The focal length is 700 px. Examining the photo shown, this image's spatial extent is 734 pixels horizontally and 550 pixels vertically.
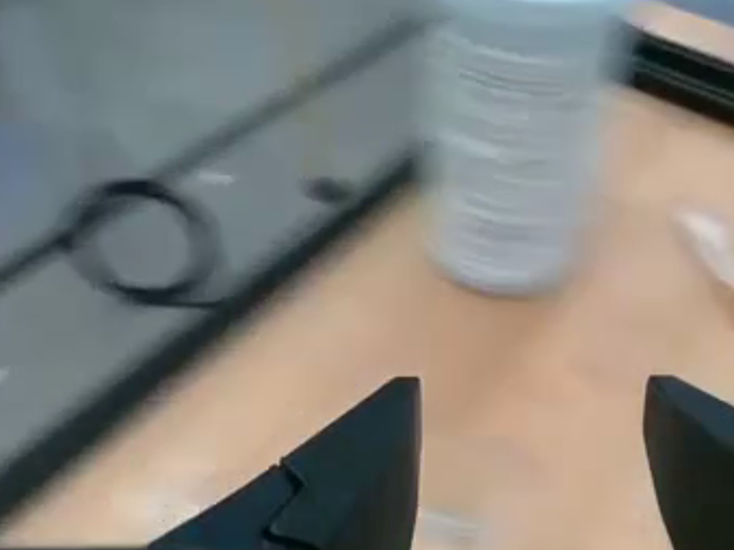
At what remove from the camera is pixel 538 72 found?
0.349 metres

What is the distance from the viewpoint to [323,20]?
2.399 meters

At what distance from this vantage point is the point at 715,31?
65.5cm

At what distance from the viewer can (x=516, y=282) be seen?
46.6cm

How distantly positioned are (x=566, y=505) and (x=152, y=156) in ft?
5.842

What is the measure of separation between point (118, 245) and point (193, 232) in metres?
0.172

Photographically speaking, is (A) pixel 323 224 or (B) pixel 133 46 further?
(B) pixel 133 46

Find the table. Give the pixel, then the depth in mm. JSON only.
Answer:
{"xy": [529, 466], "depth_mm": 380}

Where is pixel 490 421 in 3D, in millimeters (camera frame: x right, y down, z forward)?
(72, 85, 402)

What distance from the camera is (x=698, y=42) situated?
2.103 ft

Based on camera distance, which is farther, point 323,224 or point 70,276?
point 70,276

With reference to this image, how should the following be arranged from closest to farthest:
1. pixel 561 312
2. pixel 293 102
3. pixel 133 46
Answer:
1. pixel 561 312
2. pixel 293 102
3. pixel 133 46

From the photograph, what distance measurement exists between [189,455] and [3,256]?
1.527m

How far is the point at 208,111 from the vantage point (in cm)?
208.1

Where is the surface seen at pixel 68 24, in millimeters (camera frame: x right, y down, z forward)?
(-962, -817, 2436)

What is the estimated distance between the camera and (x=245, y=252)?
1.700 m

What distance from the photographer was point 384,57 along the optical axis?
2.232 m

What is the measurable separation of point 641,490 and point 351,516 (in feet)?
1.136
